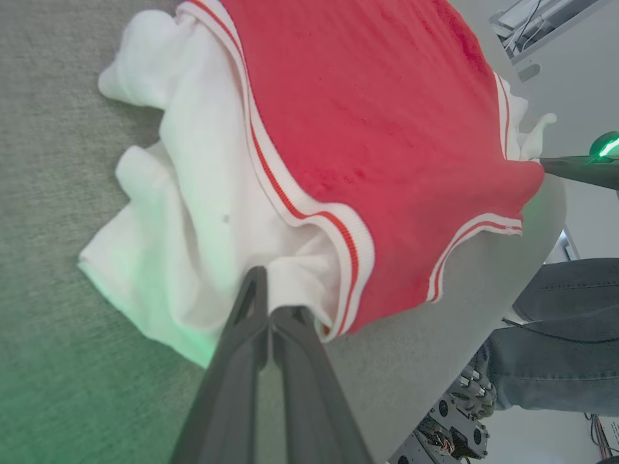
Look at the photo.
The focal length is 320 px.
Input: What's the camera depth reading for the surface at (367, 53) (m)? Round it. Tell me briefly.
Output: Its depth is about 0.20 m.
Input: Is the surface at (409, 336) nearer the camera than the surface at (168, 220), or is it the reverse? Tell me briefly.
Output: Looks like the surface at (168, 220).
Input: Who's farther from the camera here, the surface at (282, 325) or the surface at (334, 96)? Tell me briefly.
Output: The surface at (334, 96) is the farther one.
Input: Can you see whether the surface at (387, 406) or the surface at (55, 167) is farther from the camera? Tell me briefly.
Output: It's the surface at (387, 406).
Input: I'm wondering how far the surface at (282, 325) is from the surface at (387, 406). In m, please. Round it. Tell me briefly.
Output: Approximately 0.11 m.
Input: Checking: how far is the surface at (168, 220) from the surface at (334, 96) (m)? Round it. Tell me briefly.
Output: About 0.12 m.
